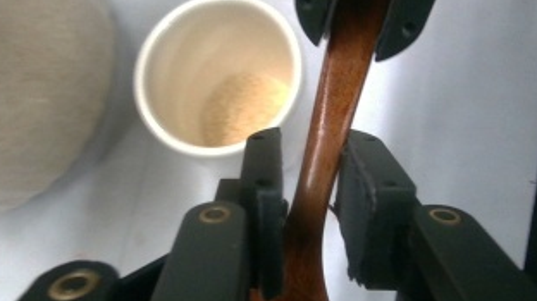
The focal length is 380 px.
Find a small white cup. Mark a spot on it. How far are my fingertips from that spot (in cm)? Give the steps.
Where the fingertips would meet: at (300, 180), depth ≈ 10.8 cm
Small white cup: at (219, 61), depth ≈ 17.4 cm
Forward = object depth - fingertip depth = 17.4 - 10.8 = 6.6 cm
Right of the fingertips ≈ -3.5 cm
Down from the fingertips ≈ -5.9 cm
Straight-line distance = √(forward² + right² + down²) = √(6.6² + (-3.5)² + (-5.9)²) = 9.5 cm
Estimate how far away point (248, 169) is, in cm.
9.4
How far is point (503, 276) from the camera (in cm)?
6.3
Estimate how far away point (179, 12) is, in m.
0.140
